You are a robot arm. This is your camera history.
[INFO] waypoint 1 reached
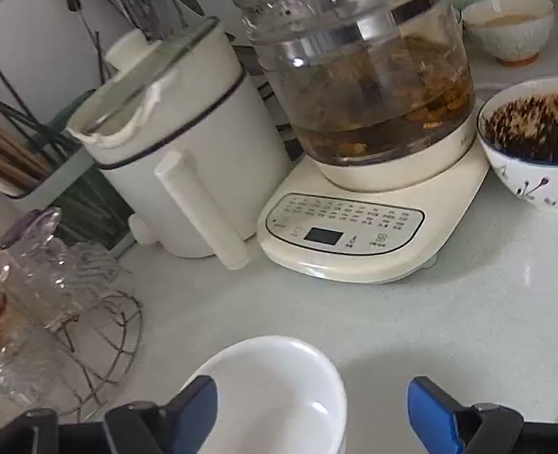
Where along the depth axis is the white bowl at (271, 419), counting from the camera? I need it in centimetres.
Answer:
About 28.6 centimetres.
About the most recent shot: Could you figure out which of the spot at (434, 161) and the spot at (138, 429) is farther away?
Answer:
The spot at (434, 161).
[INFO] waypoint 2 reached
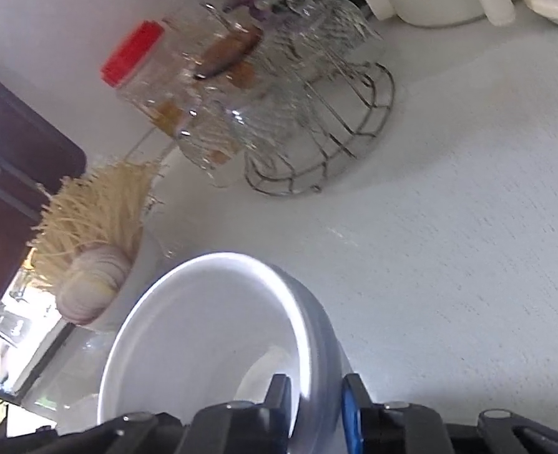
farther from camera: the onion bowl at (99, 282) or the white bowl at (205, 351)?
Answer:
The onion bowl.
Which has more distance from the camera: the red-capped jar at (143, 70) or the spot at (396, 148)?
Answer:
The red-capped jar at (143, 70).
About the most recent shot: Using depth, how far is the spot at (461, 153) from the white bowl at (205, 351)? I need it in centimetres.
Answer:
About 22.1 centimetres.
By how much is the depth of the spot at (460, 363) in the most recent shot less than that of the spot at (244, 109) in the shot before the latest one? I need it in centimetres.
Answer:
17.9 centimetres.
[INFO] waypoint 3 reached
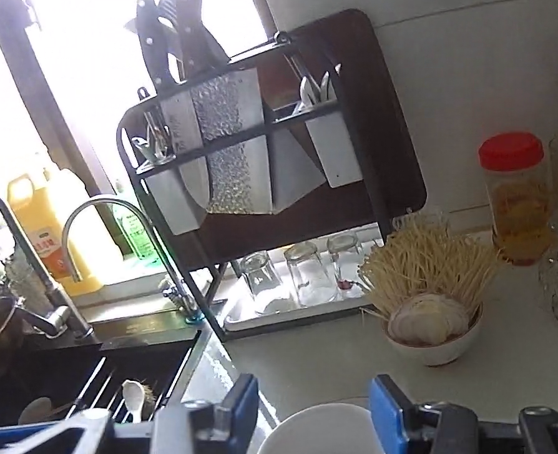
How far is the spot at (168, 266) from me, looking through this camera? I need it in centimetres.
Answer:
About 75.7 centimetres.
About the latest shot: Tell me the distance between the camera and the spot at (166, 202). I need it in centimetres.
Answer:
About 60.7 centimetres.
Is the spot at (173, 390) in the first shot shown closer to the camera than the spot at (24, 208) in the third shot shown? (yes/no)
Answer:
Yes.
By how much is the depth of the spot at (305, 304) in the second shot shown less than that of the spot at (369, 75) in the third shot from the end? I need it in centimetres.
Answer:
15.1 centimetres.
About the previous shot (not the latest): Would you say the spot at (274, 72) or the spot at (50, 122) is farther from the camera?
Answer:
The spot at (50, 122).
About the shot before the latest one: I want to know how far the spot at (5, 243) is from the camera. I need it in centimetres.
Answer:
About 52.5 centimetres.
